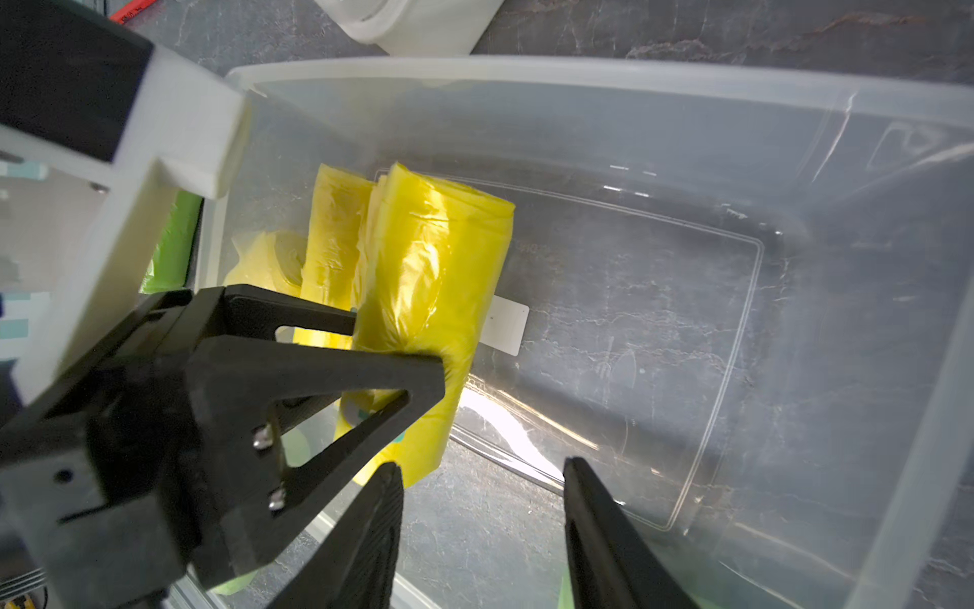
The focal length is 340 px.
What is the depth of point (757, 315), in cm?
16.5
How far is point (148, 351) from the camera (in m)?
0.093
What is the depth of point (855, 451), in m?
0.151
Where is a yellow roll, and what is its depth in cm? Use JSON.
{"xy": [438, 237], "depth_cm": 12.8}
